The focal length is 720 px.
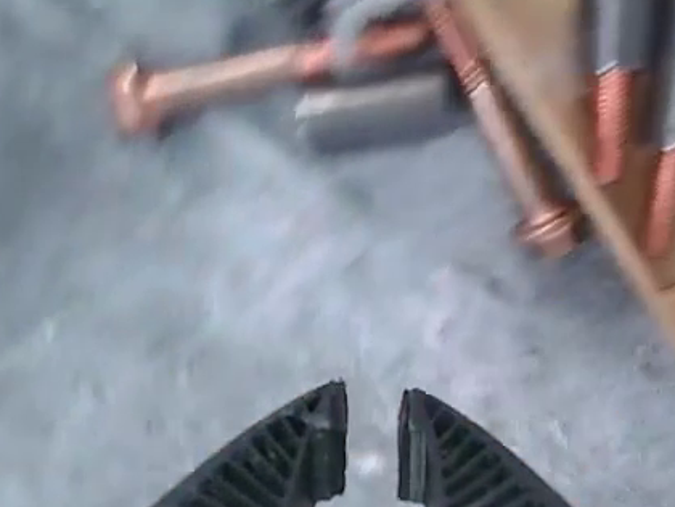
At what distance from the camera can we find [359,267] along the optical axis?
19.3cm

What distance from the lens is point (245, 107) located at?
188 mm

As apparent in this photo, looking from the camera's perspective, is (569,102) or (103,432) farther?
(103,432)

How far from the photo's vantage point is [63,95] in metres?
0.191

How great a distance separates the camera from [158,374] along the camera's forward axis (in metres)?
0.205

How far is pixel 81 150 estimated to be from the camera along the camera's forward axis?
0.633ft

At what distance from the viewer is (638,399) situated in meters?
0.193

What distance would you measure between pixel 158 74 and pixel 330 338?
7.9 centimetres

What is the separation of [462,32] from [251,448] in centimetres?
11.1

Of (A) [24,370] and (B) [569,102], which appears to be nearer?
(B) [569,102]

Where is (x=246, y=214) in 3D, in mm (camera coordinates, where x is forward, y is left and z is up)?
(193, 23, 10)

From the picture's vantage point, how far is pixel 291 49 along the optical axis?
18.1cm

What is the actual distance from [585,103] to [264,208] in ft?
0.280

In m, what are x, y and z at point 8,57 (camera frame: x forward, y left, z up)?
(0.190, 0.080, 0.048)

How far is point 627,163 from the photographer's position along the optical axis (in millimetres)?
177

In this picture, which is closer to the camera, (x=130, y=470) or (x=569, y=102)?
(x=569, y=102)

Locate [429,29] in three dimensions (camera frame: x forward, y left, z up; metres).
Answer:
(0.174, -0.022, 0.053)

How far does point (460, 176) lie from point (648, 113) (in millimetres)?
48

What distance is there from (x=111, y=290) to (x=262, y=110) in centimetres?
6.3

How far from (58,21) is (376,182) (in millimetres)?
86

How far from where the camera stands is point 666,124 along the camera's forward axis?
0.535 ft
